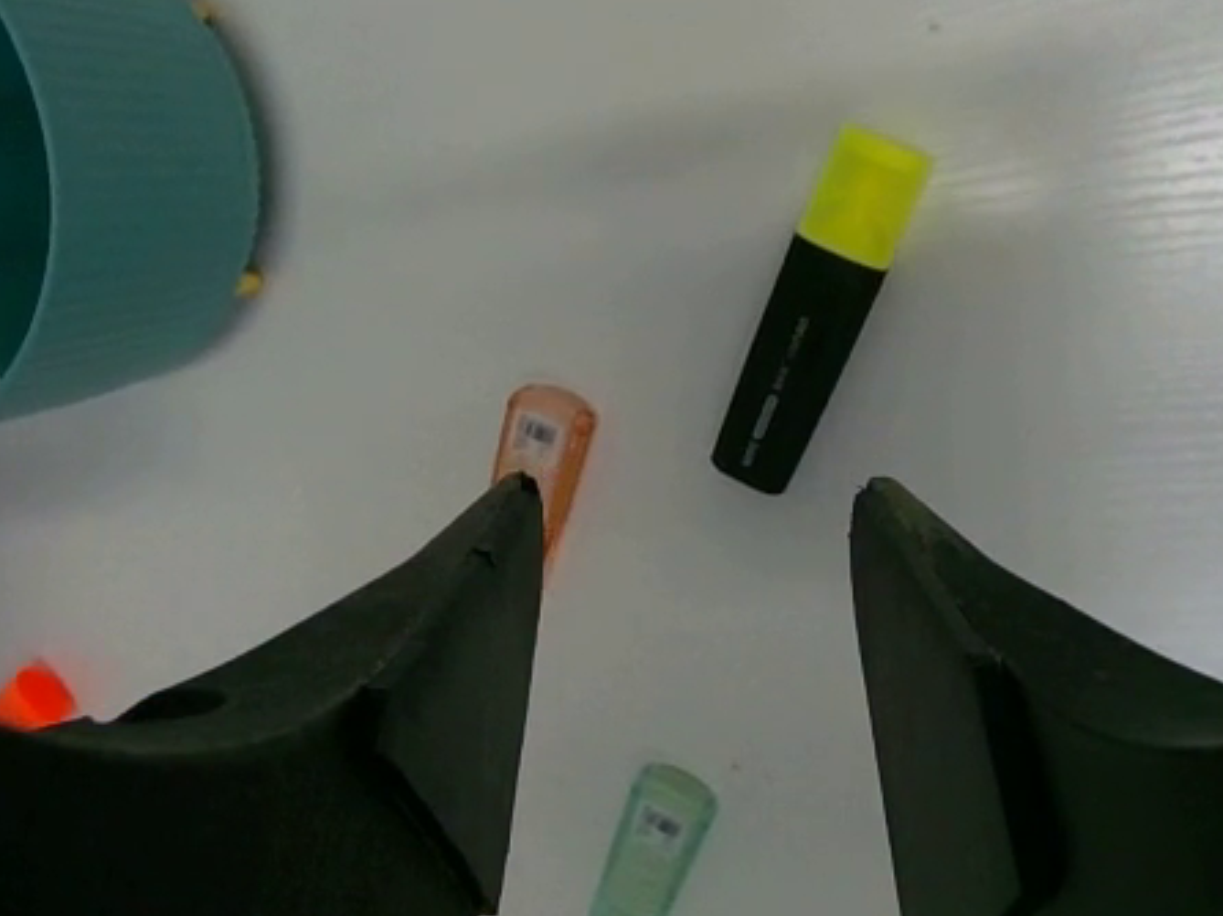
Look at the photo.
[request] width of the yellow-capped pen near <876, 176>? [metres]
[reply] 0.026 m
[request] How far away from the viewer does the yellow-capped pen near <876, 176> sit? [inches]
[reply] 11.1 in
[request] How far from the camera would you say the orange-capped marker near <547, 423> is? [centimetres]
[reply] 32.5 cm
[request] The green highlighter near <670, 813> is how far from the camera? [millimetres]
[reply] 335 mm
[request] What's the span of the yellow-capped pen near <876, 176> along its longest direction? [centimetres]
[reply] 10.3 cm
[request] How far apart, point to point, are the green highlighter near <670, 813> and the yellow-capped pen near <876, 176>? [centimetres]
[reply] 20.5 cm
